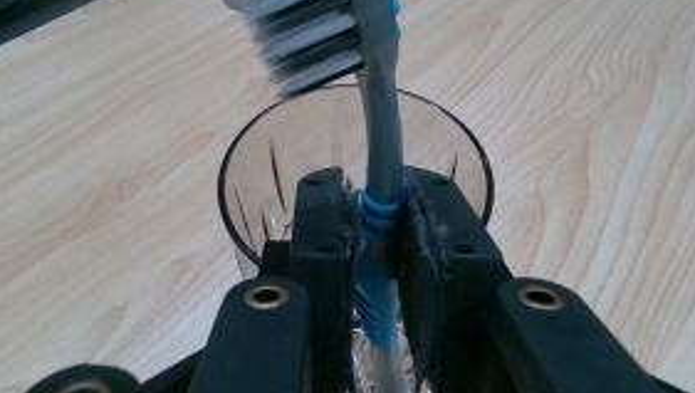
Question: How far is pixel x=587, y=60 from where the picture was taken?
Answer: 340 millimetres

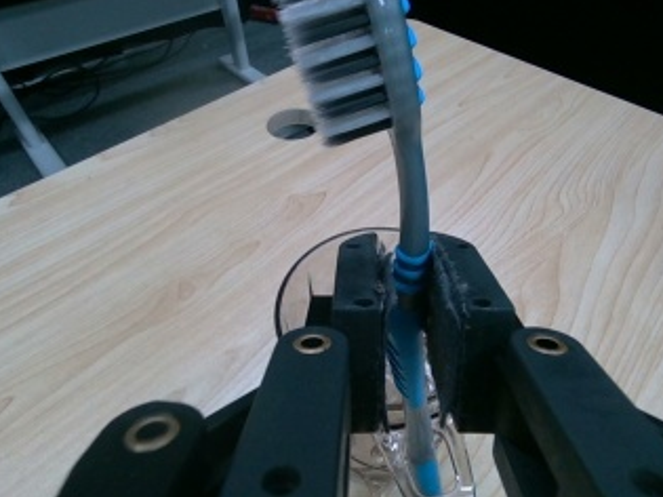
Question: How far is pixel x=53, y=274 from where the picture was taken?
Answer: 311 millimetres

